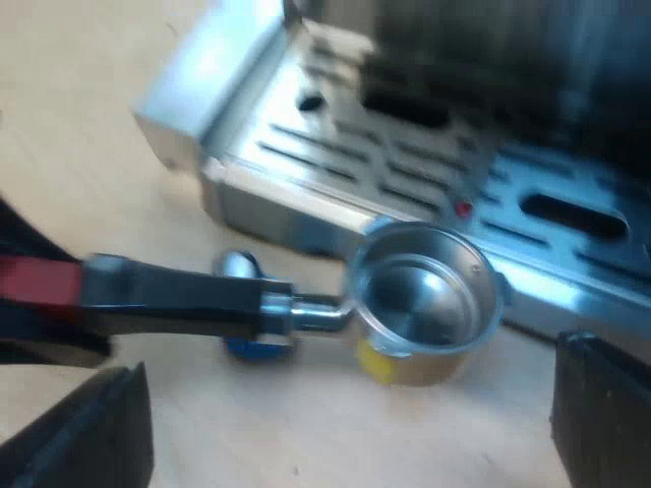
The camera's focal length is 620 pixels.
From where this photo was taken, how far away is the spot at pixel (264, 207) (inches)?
15 in
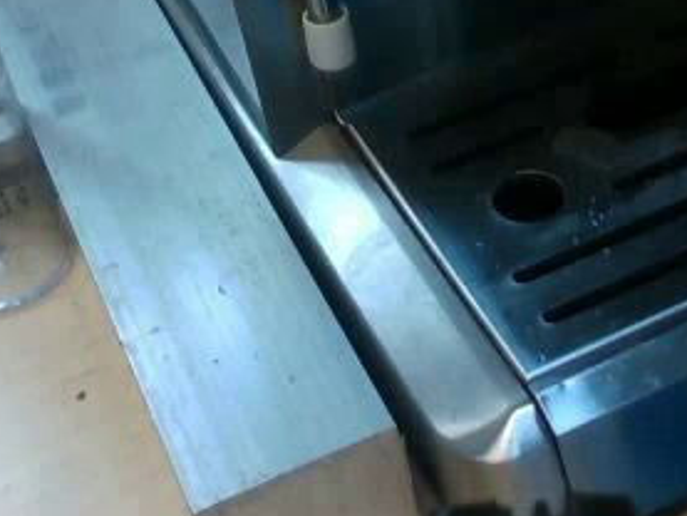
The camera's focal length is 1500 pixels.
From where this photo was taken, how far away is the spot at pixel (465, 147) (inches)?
16 in
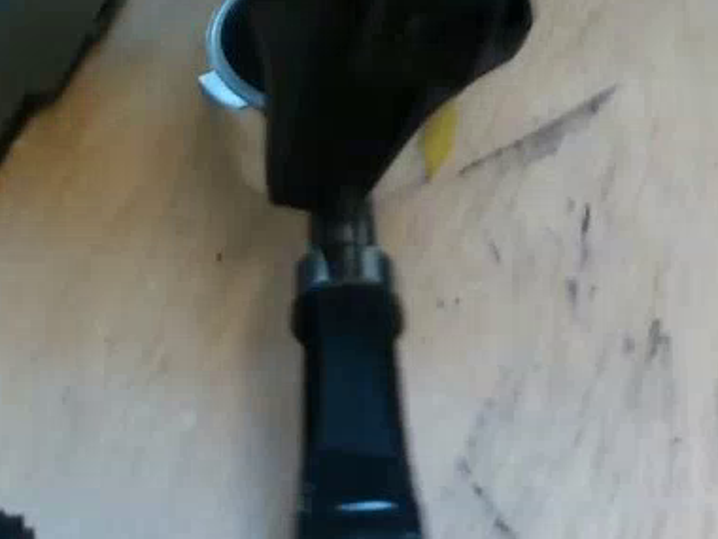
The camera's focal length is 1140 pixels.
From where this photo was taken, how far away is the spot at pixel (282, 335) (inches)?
13 in
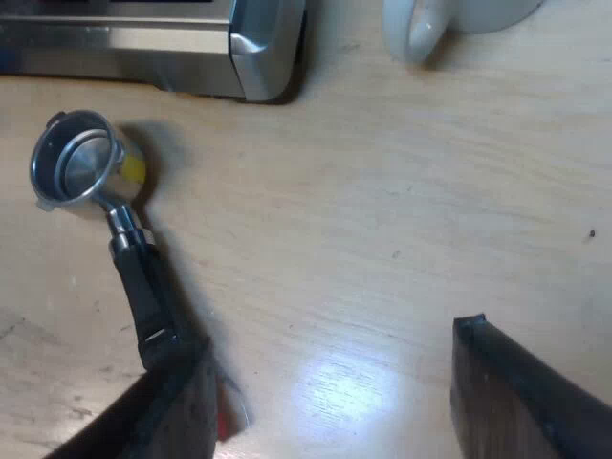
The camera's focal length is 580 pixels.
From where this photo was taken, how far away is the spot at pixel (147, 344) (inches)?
12 in
